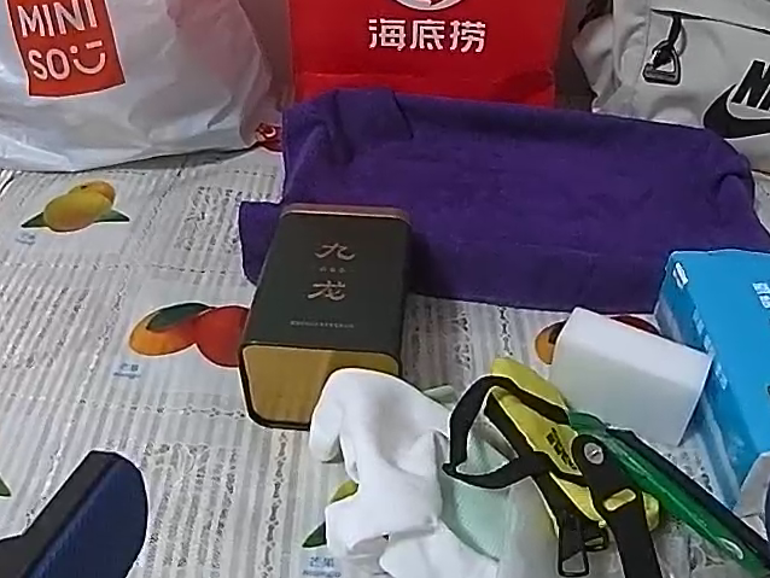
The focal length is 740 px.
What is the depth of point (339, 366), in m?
0.349
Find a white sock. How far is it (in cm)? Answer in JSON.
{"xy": [388, 484], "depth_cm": 28.4}
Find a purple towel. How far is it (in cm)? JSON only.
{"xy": [520, 194], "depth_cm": 56.9}
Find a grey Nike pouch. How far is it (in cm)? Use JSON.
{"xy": [762, 74], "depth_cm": 59.8}
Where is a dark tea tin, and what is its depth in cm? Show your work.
Position in the image: (327, 327)
Edge pixels: (249, 314), (403, 324)
Size in the image = sqrt((403 - 249)**2 + (324 - 314)**2) = 154 px
Physical size ~ 7.7 cm
Depth = focal length * physical size / size in the image = 740 * 7.7 / 154 = 37.0 cm
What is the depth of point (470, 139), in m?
0.624
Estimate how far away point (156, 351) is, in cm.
41.2
